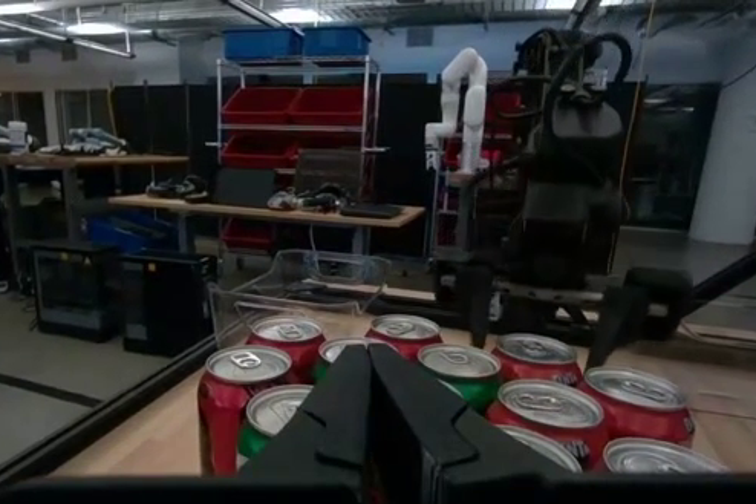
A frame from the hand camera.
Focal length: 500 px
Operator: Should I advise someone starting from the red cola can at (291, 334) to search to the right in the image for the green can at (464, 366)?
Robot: Yes.
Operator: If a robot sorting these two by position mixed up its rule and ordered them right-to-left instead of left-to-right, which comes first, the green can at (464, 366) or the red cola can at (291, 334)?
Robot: The green can.
